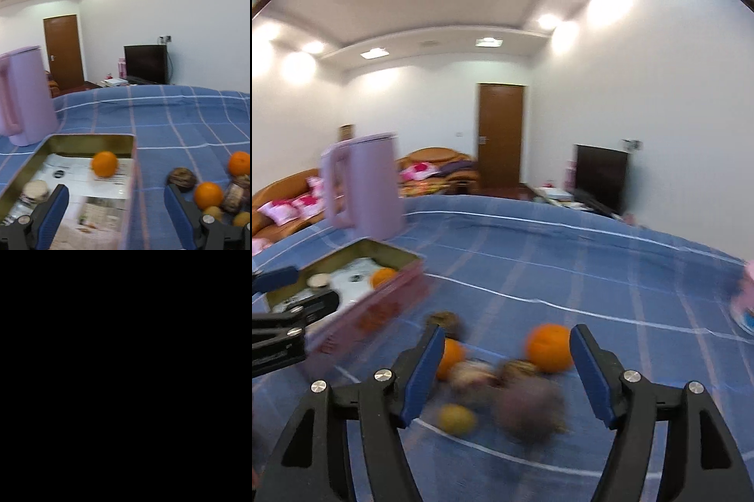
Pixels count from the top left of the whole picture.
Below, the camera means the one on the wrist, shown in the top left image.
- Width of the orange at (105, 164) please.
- 3.9 cm
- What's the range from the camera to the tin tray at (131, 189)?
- 15.3 cm
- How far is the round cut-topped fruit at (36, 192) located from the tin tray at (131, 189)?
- 11.3 cm
